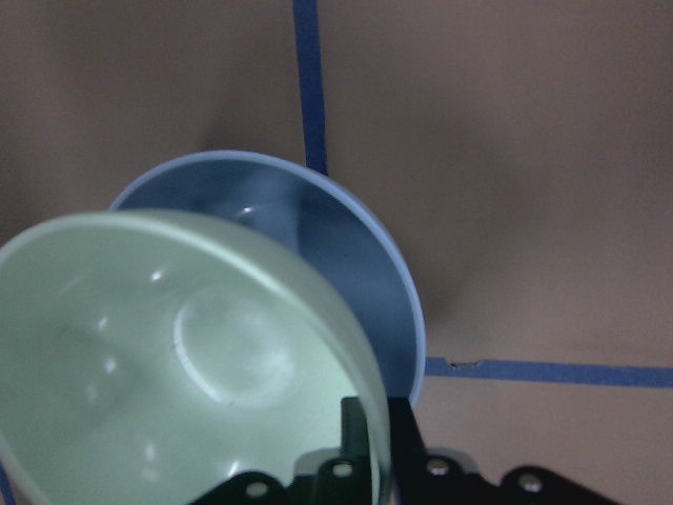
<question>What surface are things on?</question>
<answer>They are on a plain brownish-grey surface marked with strips of blue tape.</answer>
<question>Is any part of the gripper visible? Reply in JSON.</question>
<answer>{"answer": "yes"}</answer>
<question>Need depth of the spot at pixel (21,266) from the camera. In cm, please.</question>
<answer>15.1 centimeters</answer>
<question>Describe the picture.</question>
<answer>A pale green bowl is close to the camera at a black gripper, above a blue bowl on a brownish surface with blue tape lines.</answer>
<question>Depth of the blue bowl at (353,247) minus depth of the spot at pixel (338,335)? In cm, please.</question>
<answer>8.5 centimeters</answer>
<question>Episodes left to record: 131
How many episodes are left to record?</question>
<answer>131 episodes</answer>
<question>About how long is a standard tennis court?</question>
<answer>A standard tennis court is about 23.8 metres (78 feet) long.</answer>
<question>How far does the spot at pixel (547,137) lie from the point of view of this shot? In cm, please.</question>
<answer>19.2 centimeters</answer>
